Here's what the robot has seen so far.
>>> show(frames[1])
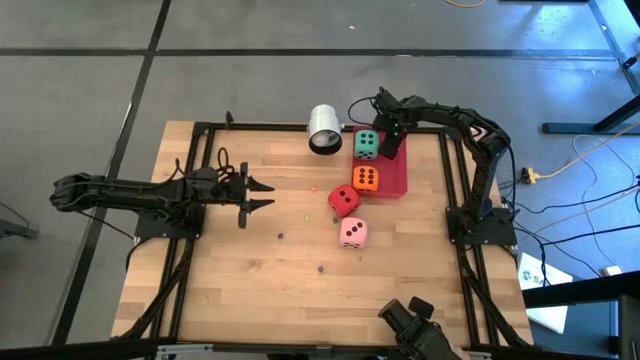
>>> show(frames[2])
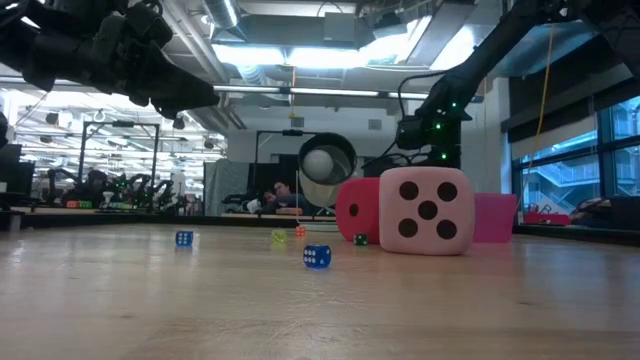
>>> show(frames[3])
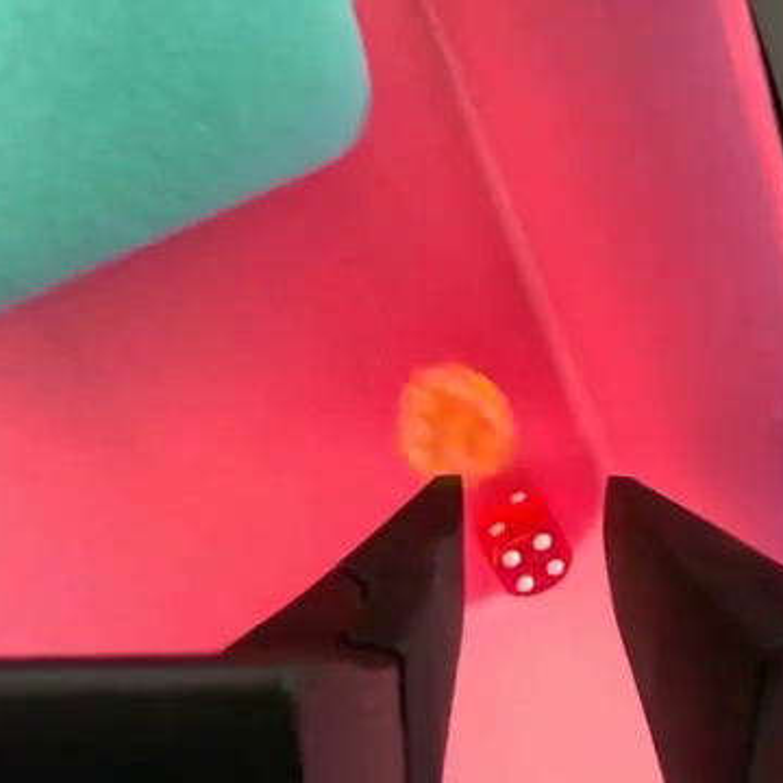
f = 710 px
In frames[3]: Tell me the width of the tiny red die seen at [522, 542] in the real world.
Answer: 1.3 centimeters
